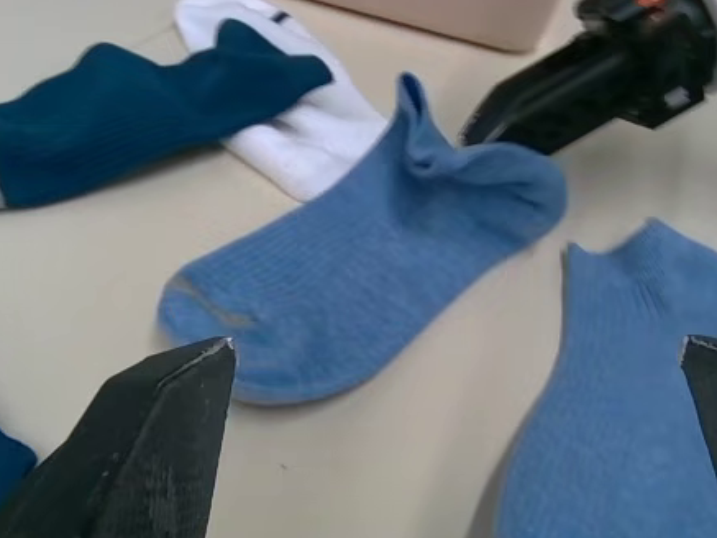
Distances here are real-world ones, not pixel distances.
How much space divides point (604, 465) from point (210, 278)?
0.513 ft

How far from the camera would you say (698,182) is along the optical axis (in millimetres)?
363

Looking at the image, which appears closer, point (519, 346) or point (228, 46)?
point (519, 346)

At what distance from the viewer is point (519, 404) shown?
232 mm

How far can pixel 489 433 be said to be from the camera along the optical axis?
0.728ft

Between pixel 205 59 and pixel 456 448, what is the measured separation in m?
0.240

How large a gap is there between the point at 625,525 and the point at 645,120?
176 mm

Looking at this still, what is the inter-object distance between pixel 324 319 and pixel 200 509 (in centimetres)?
16.3

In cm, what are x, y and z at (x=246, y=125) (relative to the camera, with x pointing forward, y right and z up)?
(32.1, -5.3, 6.9)

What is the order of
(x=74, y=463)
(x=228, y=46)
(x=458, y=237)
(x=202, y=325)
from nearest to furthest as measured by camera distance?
(x=74, y=463)
(x=202, y=325)
(x=458, y=237)
(x=228, y=46)

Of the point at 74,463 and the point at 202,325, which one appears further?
the point at 202,325

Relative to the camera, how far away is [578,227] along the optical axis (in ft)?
1.036

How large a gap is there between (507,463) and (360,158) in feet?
0.547

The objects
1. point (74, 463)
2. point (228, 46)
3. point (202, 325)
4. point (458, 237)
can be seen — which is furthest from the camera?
point (228, 46)

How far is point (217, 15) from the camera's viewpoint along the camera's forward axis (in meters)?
0.400

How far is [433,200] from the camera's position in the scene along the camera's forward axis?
29.2 cm

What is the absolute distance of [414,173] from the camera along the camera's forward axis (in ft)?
0.930

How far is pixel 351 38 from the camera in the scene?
16.88 inches

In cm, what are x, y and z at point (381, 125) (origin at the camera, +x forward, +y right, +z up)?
(34.4, 1.3, 7.5)

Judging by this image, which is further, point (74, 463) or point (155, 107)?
point (155, 107)

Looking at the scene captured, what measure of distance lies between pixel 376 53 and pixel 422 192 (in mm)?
163

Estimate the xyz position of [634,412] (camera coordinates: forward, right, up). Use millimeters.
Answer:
(228, 100, -52)

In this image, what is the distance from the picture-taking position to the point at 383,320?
251 mm
